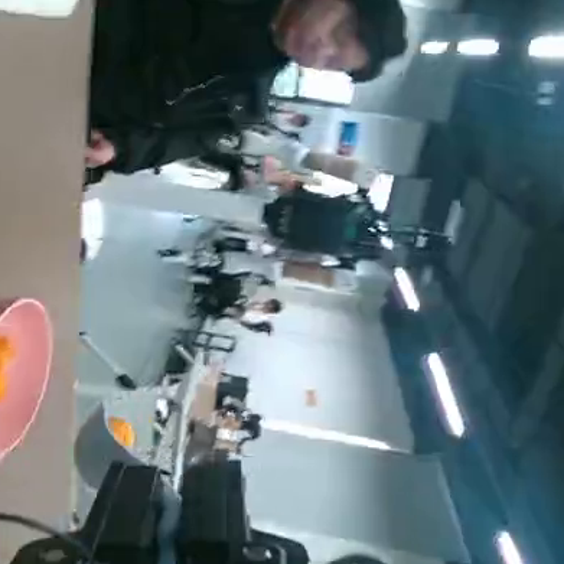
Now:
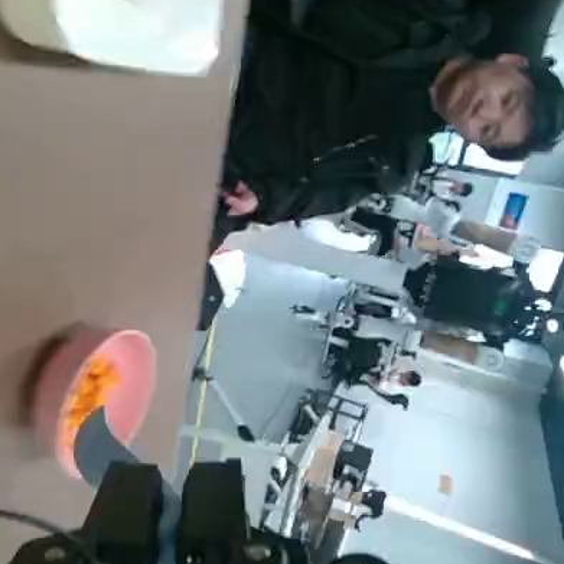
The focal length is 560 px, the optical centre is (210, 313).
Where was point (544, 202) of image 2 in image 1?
[372, 129]
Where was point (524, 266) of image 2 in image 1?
[365, 191]
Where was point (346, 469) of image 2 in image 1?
[227, 400]
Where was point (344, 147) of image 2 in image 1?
[194, 89]
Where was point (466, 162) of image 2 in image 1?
[301, 93]
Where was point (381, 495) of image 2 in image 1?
[256, 418]
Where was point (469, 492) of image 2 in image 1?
[331, 401]
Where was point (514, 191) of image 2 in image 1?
[345, 119]
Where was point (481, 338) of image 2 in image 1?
[334, 261]
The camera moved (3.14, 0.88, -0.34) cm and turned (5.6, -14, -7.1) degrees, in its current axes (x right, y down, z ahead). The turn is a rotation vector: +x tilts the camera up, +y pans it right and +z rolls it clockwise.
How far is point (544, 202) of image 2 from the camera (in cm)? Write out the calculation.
In image 1: (372, 129)
Lens distortion: small
Corrected for the turn = (372, 129) rotated by (-5.6, 14, 7.1) degrees = (549, 203)
Parallax in x = 549 - 544 = 5 px, too small to triangulate
Depth ≈ 787.6 cm
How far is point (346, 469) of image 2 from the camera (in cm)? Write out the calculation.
In image 1: (227, 400)
Lens distortion: small
Corrected for the turn = (227, 400) rotated by (-5.6, 14, 7.1) degrees = (354, 472)
Parallax in x = 354 - 346 = 8 px, too small to triangulate
Depth ≈ 267.3 cm
